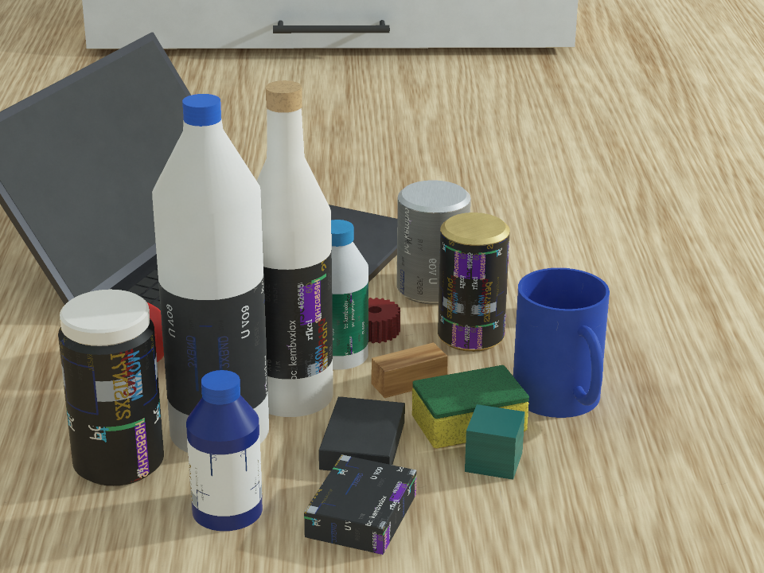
Question: How far does the can @ (473,281) lie from the point of view of this shot? Answer in metres. Just the number.
Answer: 1.40

Question: So which is further, the box @ (360,504) or the block @ (407,368)?
Answer: block

Question: Give me the range from the camera to the sponge @ (459,399). Answer in metres. Just the number.
Answer: 1.30

Question: Say which is more distant from the camera: the surface at (290,36) or the surface at (243,352).
Answer: surface at (290,36)

Question: Distance between the surface at (257,5) and the block @ (407,368) please
Answer in metres. Just the number.
Answer: 0.95

